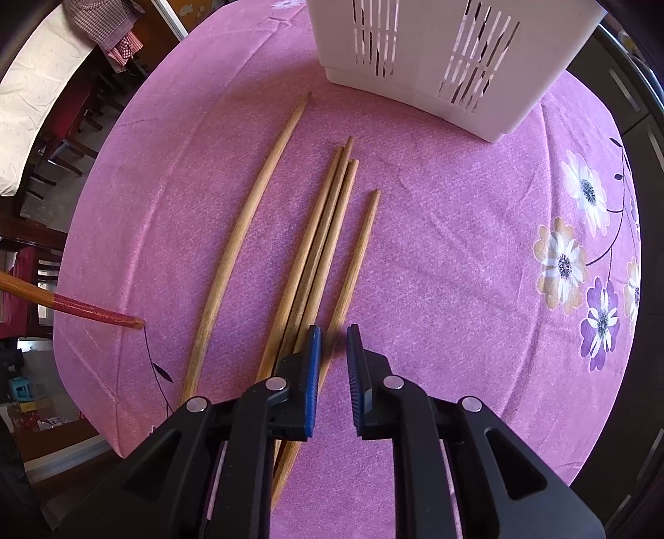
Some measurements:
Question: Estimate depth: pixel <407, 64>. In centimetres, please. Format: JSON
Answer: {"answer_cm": 10.3}

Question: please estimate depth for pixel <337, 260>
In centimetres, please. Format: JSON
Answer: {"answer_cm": 13.5}

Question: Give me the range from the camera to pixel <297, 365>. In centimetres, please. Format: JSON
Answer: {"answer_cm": 9.3}

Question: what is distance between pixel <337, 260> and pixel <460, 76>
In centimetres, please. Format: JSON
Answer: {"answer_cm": 12.6}

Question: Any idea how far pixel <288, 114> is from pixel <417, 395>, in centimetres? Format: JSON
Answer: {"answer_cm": 17.6}

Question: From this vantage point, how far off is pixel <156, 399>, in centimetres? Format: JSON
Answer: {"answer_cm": 13.9}

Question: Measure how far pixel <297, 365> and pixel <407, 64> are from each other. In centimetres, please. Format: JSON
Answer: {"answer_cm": 16.4}

